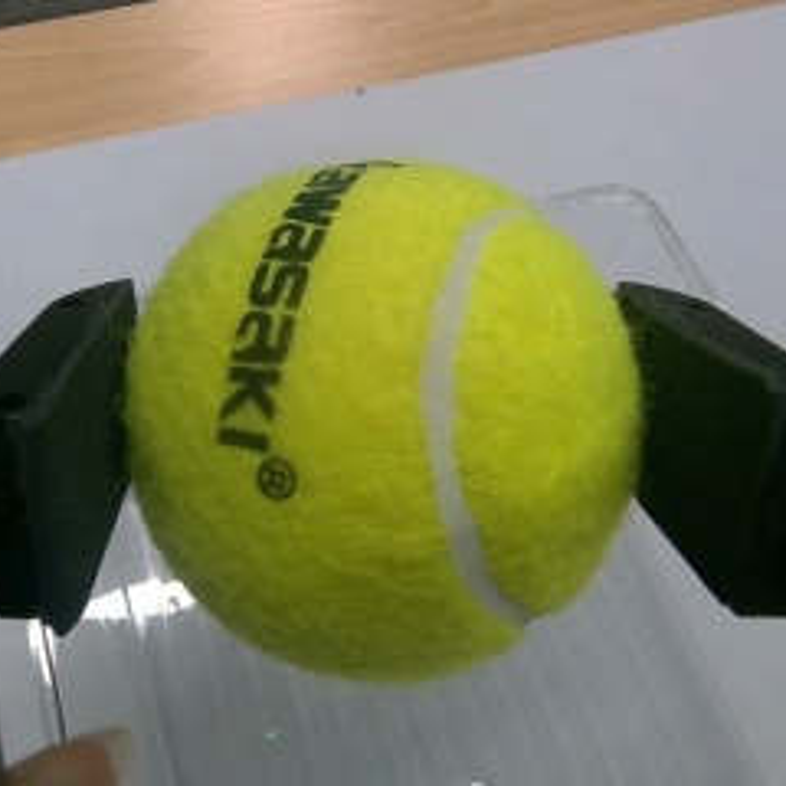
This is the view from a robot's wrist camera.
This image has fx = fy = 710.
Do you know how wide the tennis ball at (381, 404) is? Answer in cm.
6.5
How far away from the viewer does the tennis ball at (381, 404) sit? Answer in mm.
77
